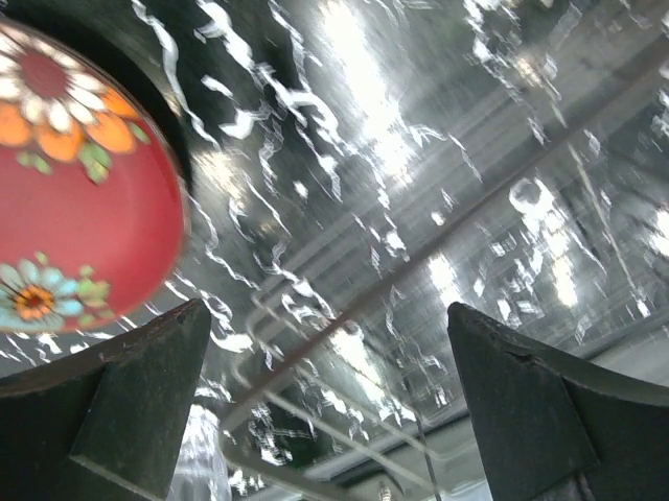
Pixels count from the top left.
TCP to the patterned bowl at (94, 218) along tool axis	2.6 inches
the patterned bowl horizontal side vs hand	left
